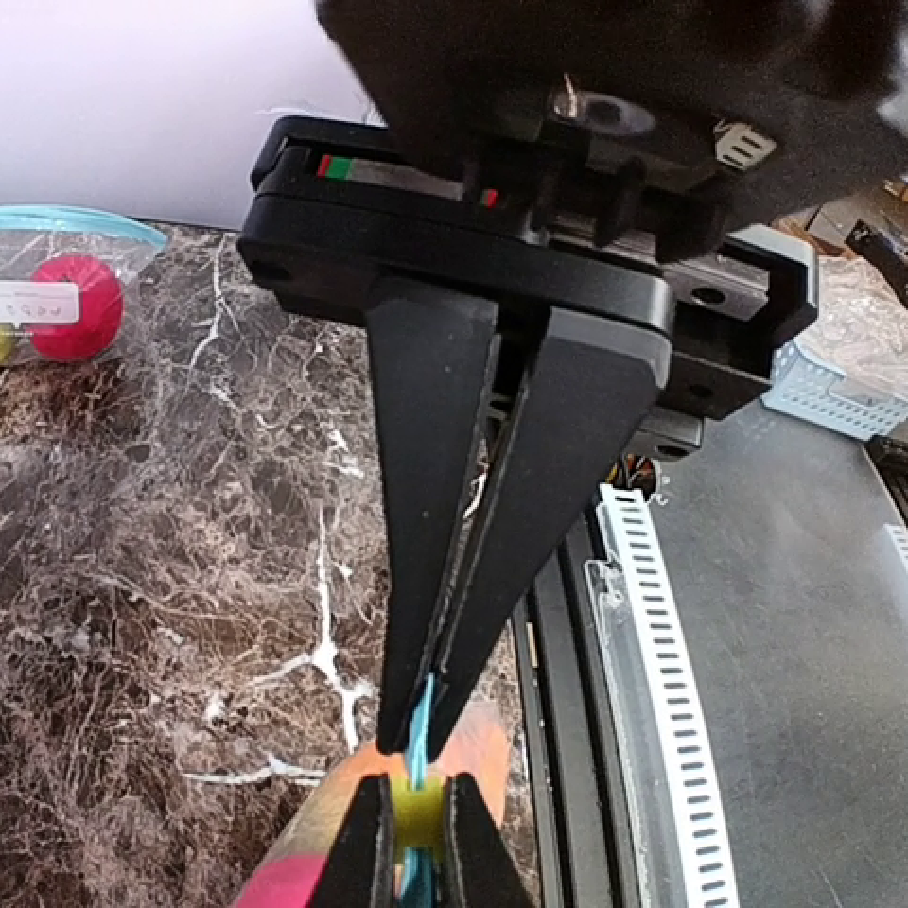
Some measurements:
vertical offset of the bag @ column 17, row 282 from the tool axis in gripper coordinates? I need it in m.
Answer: It's 0.044 m up.
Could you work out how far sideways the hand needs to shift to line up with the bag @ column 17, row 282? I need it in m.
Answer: Should be 0.256 m to the left.
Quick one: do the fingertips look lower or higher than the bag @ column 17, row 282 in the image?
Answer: The fingertips are lower in the image.
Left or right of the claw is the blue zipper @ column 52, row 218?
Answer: From what I can see, left.
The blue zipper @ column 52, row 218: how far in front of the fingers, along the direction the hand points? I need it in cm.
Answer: The blue zipper @ column 52, row 218 is 31.9 cm ahead.
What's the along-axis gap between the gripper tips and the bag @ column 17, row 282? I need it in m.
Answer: Close to 0.312 m.
